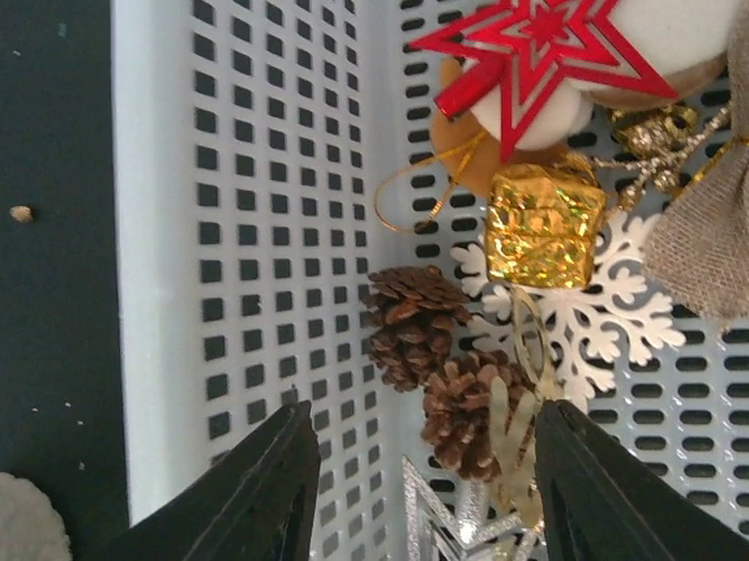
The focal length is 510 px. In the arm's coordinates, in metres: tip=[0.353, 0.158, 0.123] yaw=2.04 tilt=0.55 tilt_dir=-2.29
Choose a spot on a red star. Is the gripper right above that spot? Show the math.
Red star: pixel (550, 31)
Spot straight below the gripper: (479, 358)
Gap right in the picture ≈ 0.026 m
Gap up in the picture ≈ 0.111 m
Picture right, in the arm's axes = (cos(yaw), sin(yaw)) = (cos(2.04), sin(2.04)) = (-0.452, 0.892)
Picture up, in the arm's axes = (-sin(yaw), cos(yaw)) = (-0.892, -0.452)
Move = gap right · picture right + gap up · picture up = 0.026 · (-0.452, 0.892) + 0.111 · (-0.892, -0.452) = (-0.111, -0.027) m
Goal = tip + move = (0.353, 0.158) + (-0.111, -0.027) = (0.242, 0.131) m
Distance to move = √((-0.111)² + (-0.027)²) = 0.114 m
Lined up (within 0.02 m)? 0.114 ≥ 0.02, so no
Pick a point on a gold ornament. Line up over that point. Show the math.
Gold ornament: pixel (546, 209)
Spot straight below the gripper: (479, 358)
Gap right in the picture ≈ 0.023 m
Gap up in the picture ≈ 0.048 m
Picture right, in the arm's axes = (cos(yaw), sin(yaw)) = (cos(2.04), sin(2.04)) = (-0.452, 0.892)
Picture up, in the arm's axes = (-sin(yaw), cos(yaw)) = (-0.892, -0.452)
Move = gap right · picture right + gap up · picture up = 0.023 · (-0.452, 0.892) + 0.048 · (-0.892, -0.452) = (-0.053, -0.001) m
Goal = tip + move = (0.353, 0.158) + (-0.053, -0.001) = (0.300, 0.157) m
Distance to move = √((-0.053)² + (-0.001)²) = 0.053 m
Lined up before moving (within 0.02 m)? 0.053 ≥ 0.02, so no
